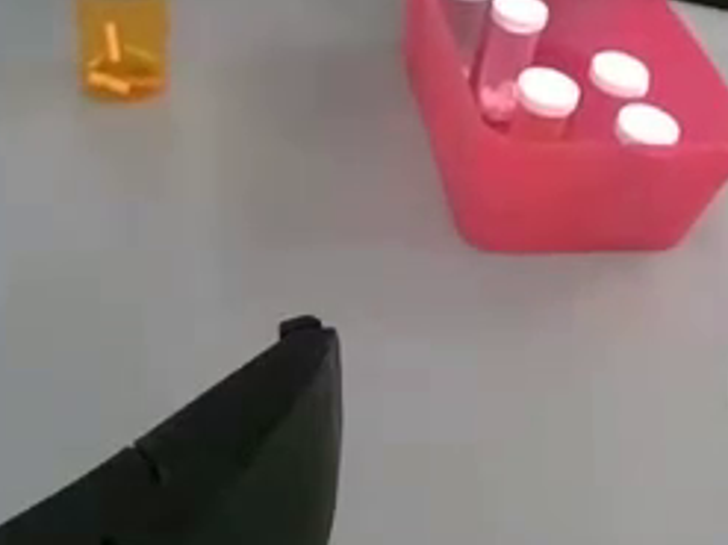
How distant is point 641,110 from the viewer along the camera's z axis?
39.0cm

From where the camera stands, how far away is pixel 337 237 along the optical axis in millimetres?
409

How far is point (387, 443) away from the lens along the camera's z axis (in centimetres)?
34.2

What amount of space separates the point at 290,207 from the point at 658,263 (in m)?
0.165

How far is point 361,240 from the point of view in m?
0.410

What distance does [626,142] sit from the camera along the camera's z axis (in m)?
0.378

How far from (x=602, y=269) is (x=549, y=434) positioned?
94mm

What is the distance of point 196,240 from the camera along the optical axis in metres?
0.398

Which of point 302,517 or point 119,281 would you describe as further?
point 119,281

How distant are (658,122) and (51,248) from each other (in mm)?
247

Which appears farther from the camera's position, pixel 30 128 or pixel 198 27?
pixel 198 27

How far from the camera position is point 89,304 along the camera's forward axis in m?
0.369

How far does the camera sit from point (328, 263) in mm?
398

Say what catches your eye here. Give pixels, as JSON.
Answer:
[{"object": "red bin", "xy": [573, 128]}]

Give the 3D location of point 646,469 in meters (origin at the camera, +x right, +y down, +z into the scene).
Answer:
(0.103, 0.072, 0.346)

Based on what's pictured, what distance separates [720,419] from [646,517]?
0.058 meters

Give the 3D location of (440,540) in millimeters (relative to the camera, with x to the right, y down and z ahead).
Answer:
(26, 87, 318)

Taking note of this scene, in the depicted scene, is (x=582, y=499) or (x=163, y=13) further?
(x=163, y=13)
